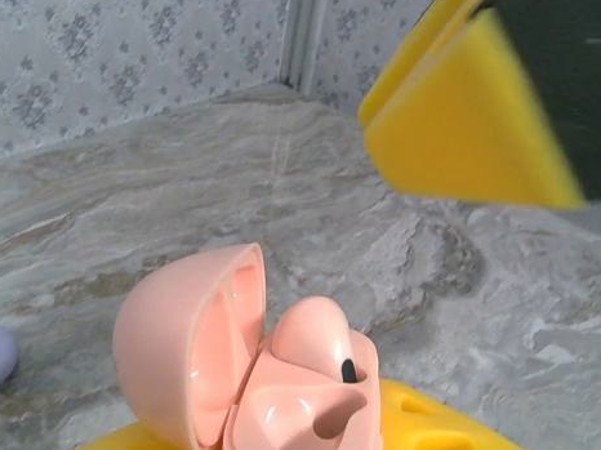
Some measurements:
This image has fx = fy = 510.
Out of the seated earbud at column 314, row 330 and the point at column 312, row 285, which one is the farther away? The point at column 312, row 285.
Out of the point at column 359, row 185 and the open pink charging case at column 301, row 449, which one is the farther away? The point at column 359, row 185.
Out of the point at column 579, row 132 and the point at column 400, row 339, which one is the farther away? The point at column 400, row 339.
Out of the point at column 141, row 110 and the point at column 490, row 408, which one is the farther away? The point at column 141, row 110.
